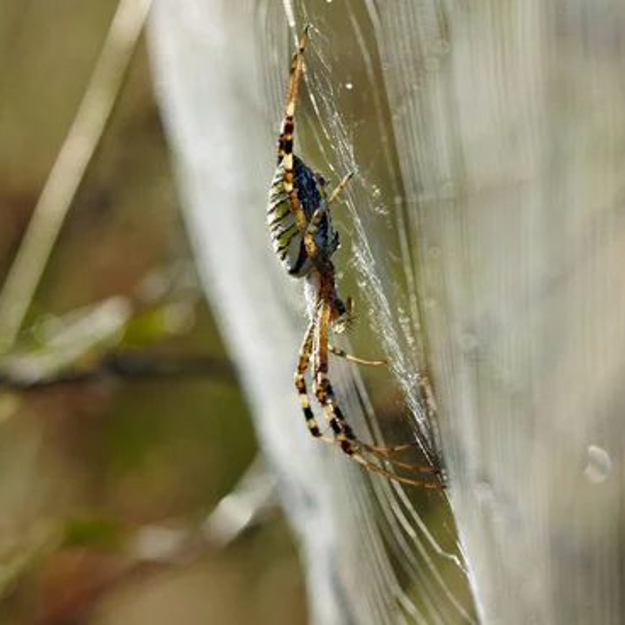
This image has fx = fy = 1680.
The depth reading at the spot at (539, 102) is 15 centimeters.
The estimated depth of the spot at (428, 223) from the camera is 15 centimeters.
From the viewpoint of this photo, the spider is 17 centimeters away.
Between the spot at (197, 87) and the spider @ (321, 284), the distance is 6 centimeters.
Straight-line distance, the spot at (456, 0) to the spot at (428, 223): 2 centimeters.
